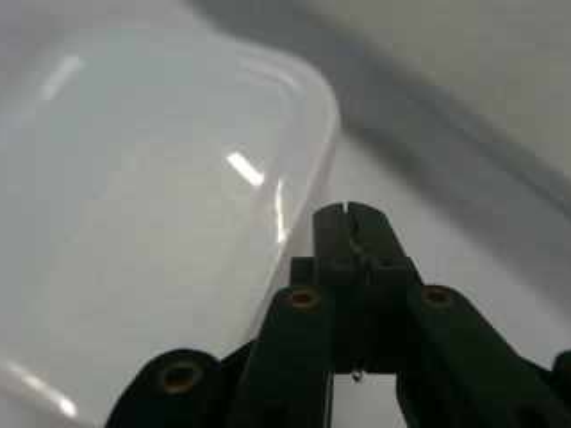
In this image, the depth of the spot at pixel (361, 27) is roughly 21.7 cm.
In this image, the depth of the spot at pixel (395, 330) is roughly 7.6 cm.
In this image, the depth of the spot at pixel (443, 29) is roughly 21.0 cm.
In this image, the depth of the spot at pixel (486, 27) is roughly 20.8 cm.
In this image, the depth of the spot at pixel (131, 54) is roughly 24.1 cm.
In this image, the depth of the spot at pixel (343, 396) is roughly 14.9 cm.
The spot at pixel (395, 330) lies at a distance from the spot at pixel (486, 27) of about 20.5 cm.
The range from the camera to the spot at pixel (147, 161) is 20.6 cm.
